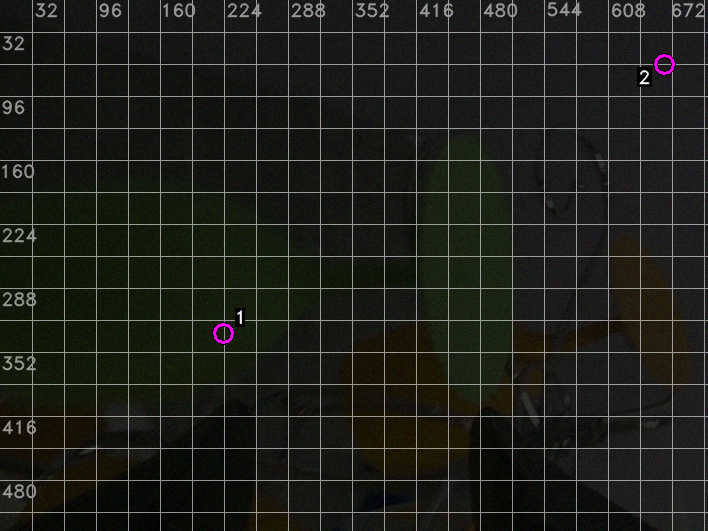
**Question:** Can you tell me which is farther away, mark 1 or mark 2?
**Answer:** Mark 2.

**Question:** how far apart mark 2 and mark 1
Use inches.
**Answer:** 27.4 inches.

